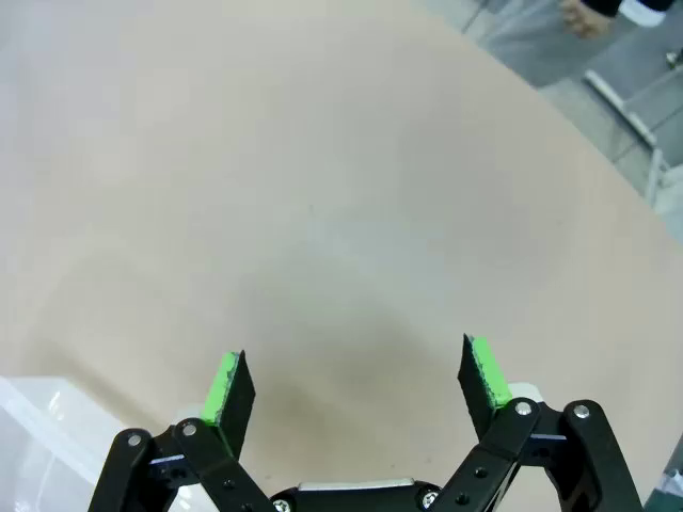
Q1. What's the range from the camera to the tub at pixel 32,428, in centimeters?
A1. 20.3 cm.

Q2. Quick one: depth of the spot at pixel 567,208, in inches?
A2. 10.6 in.

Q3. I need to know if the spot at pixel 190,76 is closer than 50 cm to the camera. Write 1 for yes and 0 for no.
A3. 1

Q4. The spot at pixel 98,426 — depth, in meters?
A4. 0.212 m.

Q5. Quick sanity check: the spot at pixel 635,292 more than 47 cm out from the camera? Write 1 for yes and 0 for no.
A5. 0

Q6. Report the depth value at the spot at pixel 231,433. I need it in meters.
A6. 0.106 m.

